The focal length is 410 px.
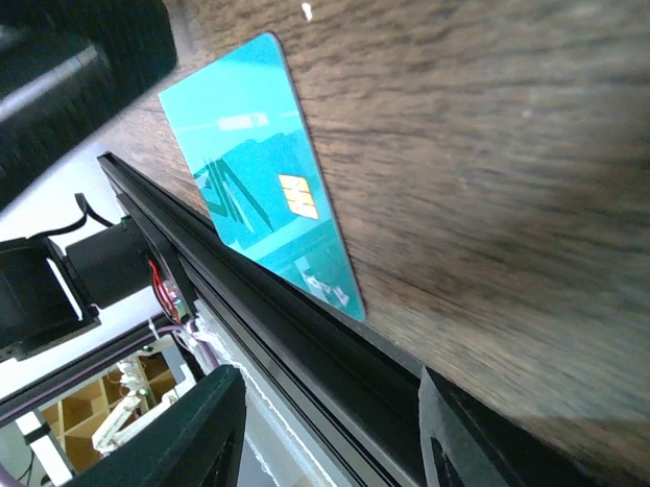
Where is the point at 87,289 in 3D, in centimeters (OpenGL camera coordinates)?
(-19.4, -3.7, -33.0)

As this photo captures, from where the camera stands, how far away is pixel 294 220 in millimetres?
86

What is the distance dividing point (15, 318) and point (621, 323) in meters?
0.355

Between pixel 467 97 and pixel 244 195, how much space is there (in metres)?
0.076

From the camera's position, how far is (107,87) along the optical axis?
7.9 cm

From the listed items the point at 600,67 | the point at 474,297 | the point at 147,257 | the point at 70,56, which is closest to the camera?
the point at 600,67

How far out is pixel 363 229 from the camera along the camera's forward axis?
6.5 cm

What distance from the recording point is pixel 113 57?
0.252ft

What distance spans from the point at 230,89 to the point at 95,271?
30.6cm

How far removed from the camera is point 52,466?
28.16 inches

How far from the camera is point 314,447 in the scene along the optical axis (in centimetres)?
18.3

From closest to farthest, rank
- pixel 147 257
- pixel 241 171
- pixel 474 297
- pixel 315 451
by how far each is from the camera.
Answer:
1. pixel 474 297
2. pixel 241 171
3. pixel 315 451
4. pixel 147 257

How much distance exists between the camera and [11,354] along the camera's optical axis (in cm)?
29.5

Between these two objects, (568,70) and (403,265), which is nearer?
(568,70)

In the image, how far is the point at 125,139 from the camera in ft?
0.799

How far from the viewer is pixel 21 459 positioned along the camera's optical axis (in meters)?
0.707

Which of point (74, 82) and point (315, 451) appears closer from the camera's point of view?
point (74, 82)

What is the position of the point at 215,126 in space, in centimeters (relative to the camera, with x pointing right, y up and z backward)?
(-2.7, 2.9, -9.9)

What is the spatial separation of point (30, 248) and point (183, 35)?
306 millimetres

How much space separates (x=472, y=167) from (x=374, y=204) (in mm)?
20

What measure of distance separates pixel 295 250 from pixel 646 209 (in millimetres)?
71

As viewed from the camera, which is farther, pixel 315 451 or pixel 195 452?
pixel 315 451

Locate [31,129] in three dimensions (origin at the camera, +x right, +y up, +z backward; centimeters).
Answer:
(-5.3, 2.1, -7.3)
